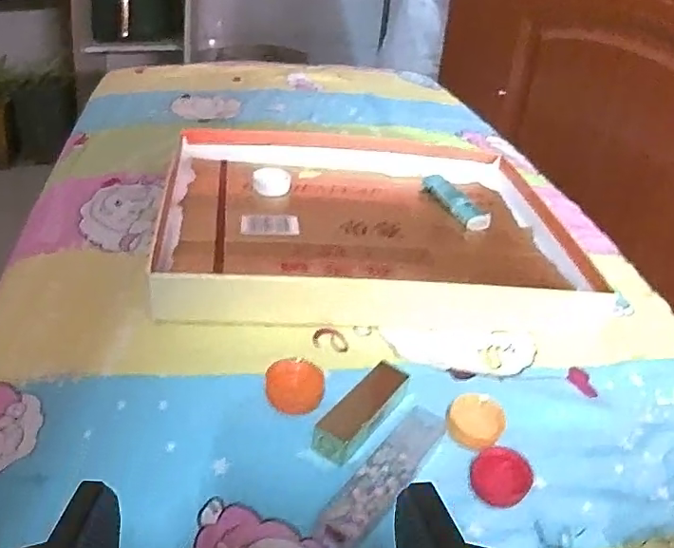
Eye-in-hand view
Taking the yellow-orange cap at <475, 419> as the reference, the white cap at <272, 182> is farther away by 18 cm.
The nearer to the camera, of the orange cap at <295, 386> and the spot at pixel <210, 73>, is the orange cap at <295, 386>.
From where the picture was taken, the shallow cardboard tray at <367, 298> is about 34 cm away.
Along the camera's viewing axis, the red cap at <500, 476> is 26 cm out.
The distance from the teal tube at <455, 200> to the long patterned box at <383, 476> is 30 cm.
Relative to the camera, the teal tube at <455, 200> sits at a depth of 49 cm.
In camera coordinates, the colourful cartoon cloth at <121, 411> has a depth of 27 cm.
